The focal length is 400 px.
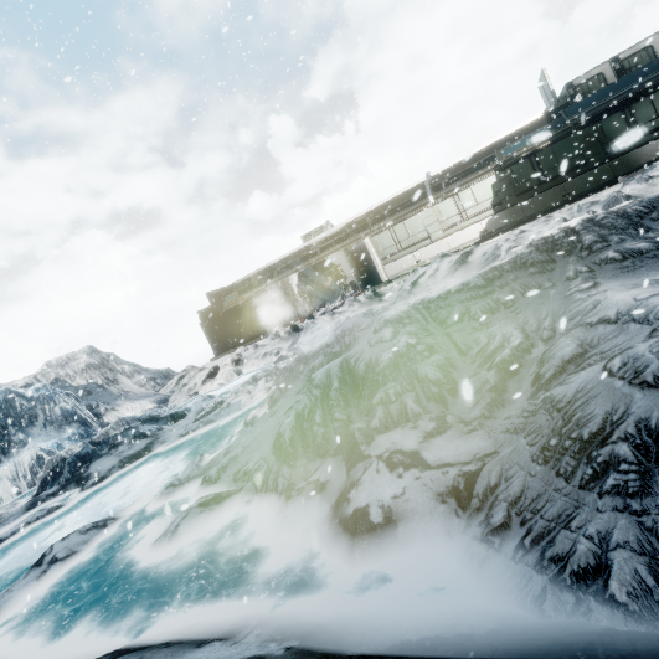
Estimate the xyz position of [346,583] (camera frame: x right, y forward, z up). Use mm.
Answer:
(143, 3572, -2245)

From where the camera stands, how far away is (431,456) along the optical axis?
13.5 ft

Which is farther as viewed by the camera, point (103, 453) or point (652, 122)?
point (652, 122)

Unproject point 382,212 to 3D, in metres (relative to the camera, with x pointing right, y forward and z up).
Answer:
(3.00, 22.76, 6.68)

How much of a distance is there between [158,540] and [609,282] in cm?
683

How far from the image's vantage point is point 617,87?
1672cm

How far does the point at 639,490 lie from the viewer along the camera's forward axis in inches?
101

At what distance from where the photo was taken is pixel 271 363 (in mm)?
19577

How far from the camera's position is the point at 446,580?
3.17 m

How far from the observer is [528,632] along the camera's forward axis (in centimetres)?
245

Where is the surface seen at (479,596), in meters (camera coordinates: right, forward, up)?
(1.05, 2.91, -1.89)

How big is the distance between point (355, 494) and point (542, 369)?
2.33 m

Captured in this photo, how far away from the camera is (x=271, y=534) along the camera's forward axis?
4.68m

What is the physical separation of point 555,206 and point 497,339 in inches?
662

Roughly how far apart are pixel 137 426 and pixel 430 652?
1395 centimetres

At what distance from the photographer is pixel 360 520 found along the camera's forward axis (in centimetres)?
388

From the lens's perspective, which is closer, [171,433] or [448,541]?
[448,541]

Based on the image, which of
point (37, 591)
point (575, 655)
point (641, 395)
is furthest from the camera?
point (37, 591)

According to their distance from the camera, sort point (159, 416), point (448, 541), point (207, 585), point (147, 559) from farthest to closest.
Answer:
point (159, 416)
point (147, 559)
point (207, 585)
point (448, 541)

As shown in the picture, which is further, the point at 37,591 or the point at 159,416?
the point at 159,416

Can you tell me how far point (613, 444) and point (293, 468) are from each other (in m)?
3.82

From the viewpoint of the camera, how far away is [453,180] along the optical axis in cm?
2490

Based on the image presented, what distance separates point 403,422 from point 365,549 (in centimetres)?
160
